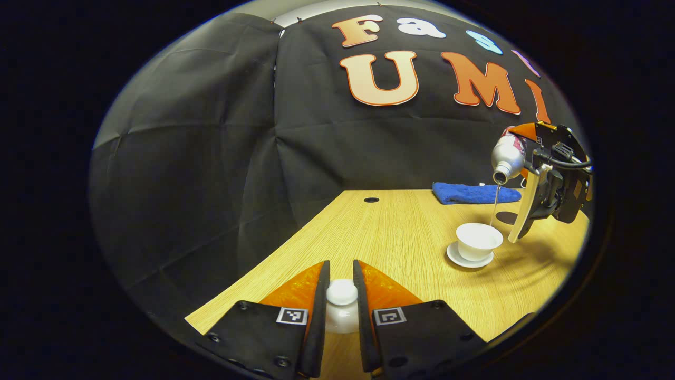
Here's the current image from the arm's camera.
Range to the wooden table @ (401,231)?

36.6 centimetres

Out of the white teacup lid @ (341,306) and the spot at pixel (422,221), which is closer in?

The white teacup lid @ (341,306)

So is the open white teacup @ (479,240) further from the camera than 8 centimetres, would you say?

Yep

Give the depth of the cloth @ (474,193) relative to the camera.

45.0 centimetres

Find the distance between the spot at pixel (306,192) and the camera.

74.5 centimetres

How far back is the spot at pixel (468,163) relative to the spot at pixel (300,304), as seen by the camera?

46.8 centimetres

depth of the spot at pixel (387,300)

7.5 centimetres

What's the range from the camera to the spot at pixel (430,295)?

16.3 centimetres

